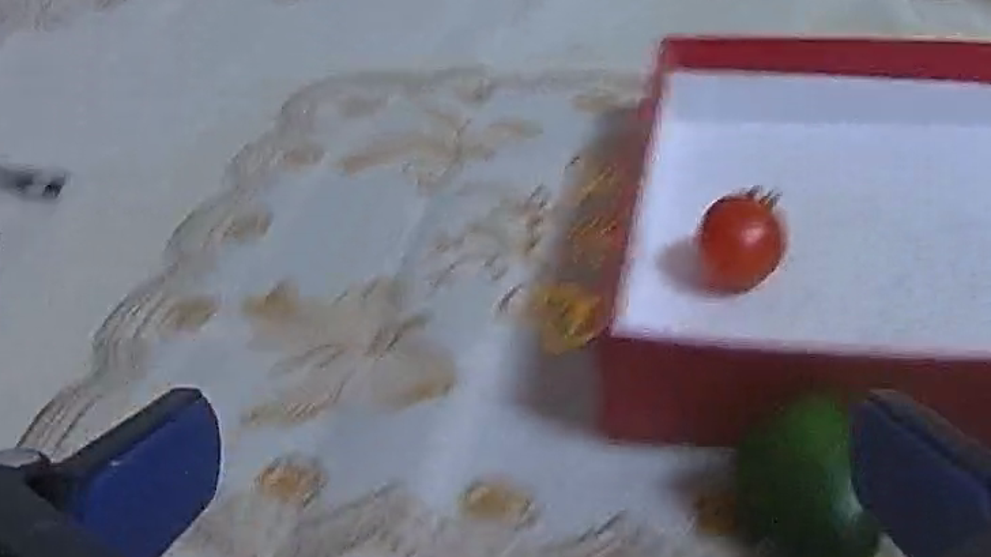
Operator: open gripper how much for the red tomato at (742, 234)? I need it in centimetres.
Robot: 2.6 centimetres
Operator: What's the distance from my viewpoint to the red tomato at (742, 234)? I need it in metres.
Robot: 0.283 metres
